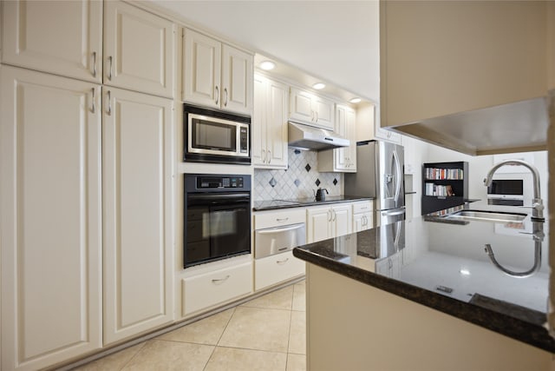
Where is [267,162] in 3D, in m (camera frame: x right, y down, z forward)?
(-0.11, -0.24, 2.57)

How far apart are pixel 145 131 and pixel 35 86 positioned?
0.54 metres

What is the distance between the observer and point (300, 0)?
1631 millimetres

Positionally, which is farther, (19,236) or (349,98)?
(349,98)

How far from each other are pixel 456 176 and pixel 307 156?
12.4 ft

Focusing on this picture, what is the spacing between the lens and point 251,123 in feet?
7.05

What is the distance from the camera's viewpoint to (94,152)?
140cm

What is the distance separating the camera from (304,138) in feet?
8.47

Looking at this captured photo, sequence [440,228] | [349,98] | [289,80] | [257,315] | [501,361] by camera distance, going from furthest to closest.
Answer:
[349,98], [289,80], [257,315], [440,228], [501,361]

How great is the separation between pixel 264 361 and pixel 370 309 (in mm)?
1172

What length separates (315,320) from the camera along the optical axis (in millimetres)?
768

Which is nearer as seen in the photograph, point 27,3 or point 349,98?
point 27,3

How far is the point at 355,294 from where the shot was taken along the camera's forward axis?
25.6 inches

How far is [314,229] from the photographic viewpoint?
2.65 meters

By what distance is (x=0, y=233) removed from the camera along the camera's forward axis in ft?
3.82

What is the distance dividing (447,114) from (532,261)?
50 cm

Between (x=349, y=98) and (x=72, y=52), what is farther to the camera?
(x=349, y=98)

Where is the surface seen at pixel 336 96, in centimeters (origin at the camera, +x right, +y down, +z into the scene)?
(82, -123, 330)

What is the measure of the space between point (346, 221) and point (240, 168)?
65.7 inches

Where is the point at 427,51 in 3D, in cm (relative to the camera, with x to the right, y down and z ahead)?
(35, -31, 55)

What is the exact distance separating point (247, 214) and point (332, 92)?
6.82ft

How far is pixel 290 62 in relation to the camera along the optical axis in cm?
246

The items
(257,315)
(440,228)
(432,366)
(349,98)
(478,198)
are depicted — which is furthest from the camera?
(478,198)
